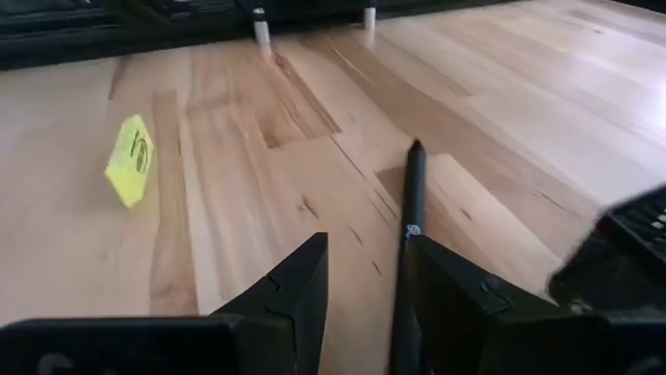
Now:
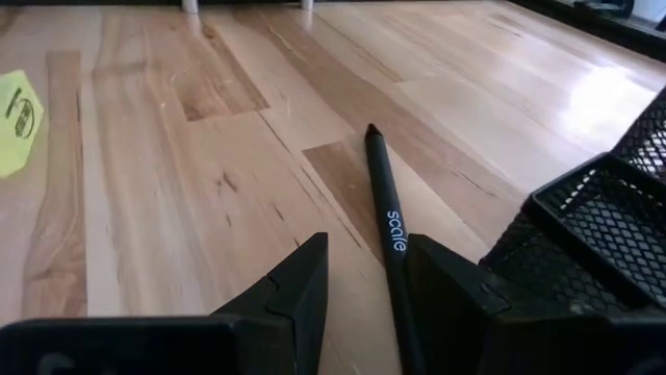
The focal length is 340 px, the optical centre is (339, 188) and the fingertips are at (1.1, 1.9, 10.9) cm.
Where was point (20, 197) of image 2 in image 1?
[141, 223]
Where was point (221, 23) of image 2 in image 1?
[290, 51]
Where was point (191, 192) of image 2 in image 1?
[277, 217]
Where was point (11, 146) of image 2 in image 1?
[134, 180]
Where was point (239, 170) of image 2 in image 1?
[317, 195]
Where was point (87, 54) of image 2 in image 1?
[182, 93]
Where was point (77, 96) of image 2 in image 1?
[177, 132]
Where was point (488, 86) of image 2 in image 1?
[564, 93]
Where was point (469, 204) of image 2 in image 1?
[551, 225]
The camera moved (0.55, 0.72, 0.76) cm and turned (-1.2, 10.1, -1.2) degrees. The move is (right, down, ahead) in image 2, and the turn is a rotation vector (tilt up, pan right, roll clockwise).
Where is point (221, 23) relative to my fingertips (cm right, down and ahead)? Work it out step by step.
Same point in image 1: (290, 51)
Lens distortion: small, but the point shifts too little to triangulate reliably
Depth ~ 26.5 cm
Right of the camera ~ -9.3 cm
Down from the camera ~ -13.0 cm
Offset = (right, down, depth) - fingertips = (-9.3, -13.0, 26.5) - (1.1, 1.9, 10.9) = (-10.4, -14.9, 15.6) cm
Would the fingertips close on that exact spot? no
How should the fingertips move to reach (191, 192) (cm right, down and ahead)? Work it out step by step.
Same point in image 1: (277, 217)
Lens distortion: small
Without the rotation = (277, 217) rotated by (1.2, -10.1, 1.2) degrees = (212, 209)
Shift in x = 212 - 191 = 21 px
Pixels from centre = 212 - 339 = -127 px
Depth = (focal length * move right - pixels from centre * move ahead) / shift = (340 * 0.55 - (-127) * 0.76) / 21 = (187 - (-96.52)) / 21 = 283.52 / 21 = 13.5 cm
Right of the camera = (x - centre x) * depth / focal length = (191 - 339) * 13.5 / 340 = -5.9 cm
Down from the camera = (y - centre y) * depth / focal length = (192 - 188) * 13.5 / 340 = 0.2 cm
Offset = (right, down, depth) - fingertips = (-5.9, 0.2, 13.5) - (1.1, 1.9, 10.9) = (-7.0, -1.7, 2.6) cm
Would the fingertips close on that exact spot? no
